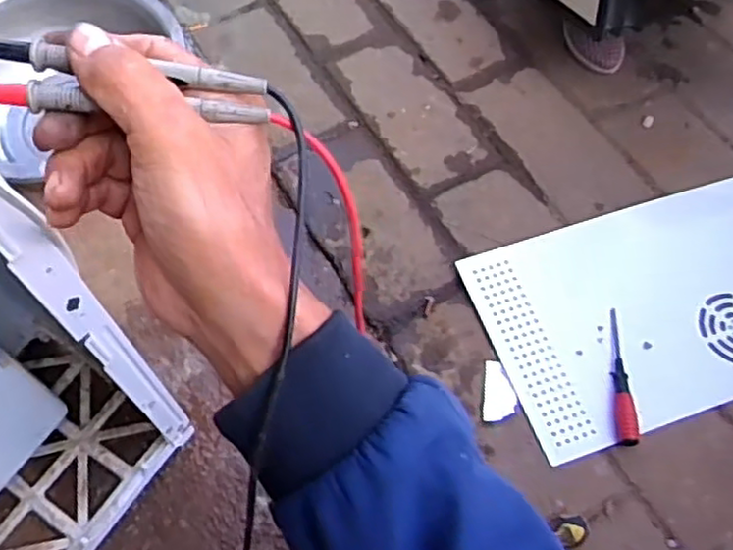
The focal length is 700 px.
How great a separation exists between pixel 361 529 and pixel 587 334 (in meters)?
0.685

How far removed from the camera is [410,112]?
1.087m

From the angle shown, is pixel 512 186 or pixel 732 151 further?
pixel 732 151

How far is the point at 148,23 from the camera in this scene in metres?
0.992

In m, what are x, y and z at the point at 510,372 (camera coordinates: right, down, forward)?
(0.175, 0.119, 0.849)

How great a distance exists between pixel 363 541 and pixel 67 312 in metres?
0.313

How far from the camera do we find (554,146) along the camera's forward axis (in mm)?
1101

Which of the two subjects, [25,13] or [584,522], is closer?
[584,522]

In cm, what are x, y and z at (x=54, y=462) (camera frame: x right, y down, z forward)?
(-34.2, 20.5, 76.1)

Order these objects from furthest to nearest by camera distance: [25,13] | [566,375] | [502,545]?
1. [25,13]
2. [566,375]
3. [502,545]

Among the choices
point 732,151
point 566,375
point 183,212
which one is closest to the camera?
point 183,212

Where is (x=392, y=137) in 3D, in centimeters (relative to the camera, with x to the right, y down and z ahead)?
(4.1, -21.2, 107.1)

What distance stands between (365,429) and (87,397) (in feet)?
2.055

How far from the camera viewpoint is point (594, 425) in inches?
32.67

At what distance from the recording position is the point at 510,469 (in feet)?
2.593

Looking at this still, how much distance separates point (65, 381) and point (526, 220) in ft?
2.118

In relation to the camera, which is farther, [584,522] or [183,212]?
[584,522]

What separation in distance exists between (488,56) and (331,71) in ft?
0.884

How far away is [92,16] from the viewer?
39.23 inches

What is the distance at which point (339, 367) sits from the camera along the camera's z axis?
10.78 inches

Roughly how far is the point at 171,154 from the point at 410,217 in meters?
0.720

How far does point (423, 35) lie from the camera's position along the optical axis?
3.918 feet

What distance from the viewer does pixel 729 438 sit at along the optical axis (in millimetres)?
867
